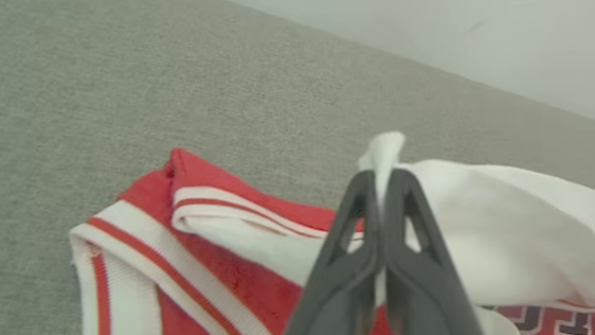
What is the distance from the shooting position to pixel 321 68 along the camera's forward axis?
0.343 meters

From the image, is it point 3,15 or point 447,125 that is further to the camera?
point 447,125

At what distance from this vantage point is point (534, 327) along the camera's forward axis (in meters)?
0.214

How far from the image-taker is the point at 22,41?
0.263 m

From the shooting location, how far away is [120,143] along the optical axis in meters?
0.228

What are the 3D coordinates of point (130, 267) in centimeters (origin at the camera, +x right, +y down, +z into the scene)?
(-5.5, 3.4, 18.1)

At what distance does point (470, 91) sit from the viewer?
0.404 m

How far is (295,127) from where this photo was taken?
0.905ft

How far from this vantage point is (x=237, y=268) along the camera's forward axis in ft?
0.631

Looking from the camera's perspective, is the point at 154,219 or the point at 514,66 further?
the point at 514,66

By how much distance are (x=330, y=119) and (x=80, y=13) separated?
0.150m

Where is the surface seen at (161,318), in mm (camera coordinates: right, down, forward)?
(-43, 49, 173)

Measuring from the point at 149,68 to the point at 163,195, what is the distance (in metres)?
0.105

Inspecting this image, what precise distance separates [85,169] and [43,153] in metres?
0.017

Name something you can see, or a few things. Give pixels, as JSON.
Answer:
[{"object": "white shoulder fabric", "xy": [500, 224]}]

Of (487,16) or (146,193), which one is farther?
(487,16)

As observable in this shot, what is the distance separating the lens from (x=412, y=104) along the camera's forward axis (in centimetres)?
34.6

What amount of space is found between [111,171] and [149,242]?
4.6 centimetres
